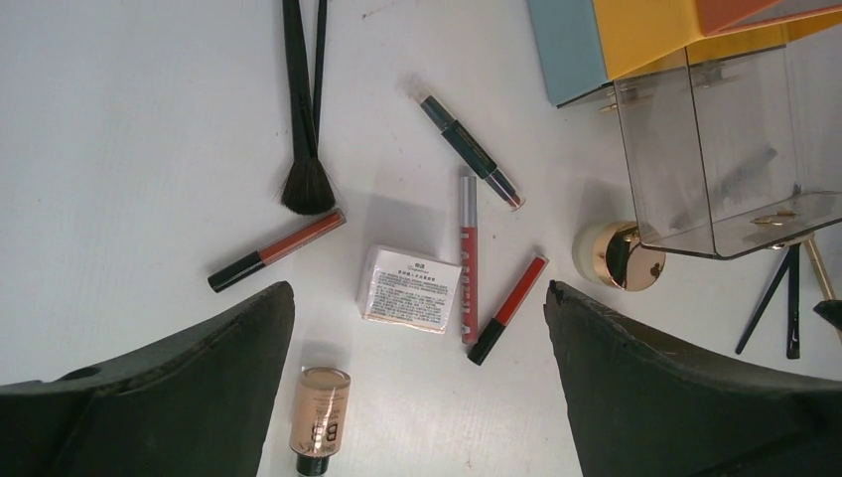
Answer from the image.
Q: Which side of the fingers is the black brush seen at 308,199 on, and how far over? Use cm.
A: left: 8.0 centimeters
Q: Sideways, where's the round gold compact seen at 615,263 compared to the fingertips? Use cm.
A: right: 15.0 centimeters
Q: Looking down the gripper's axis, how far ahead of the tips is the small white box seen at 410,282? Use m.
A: 0.075 meters
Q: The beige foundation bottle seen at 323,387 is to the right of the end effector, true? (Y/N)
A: N
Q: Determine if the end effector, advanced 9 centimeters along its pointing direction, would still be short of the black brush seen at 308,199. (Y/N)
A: Y
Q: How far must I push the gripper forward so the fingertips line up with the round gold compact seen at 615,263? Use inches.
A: 4.5 inches
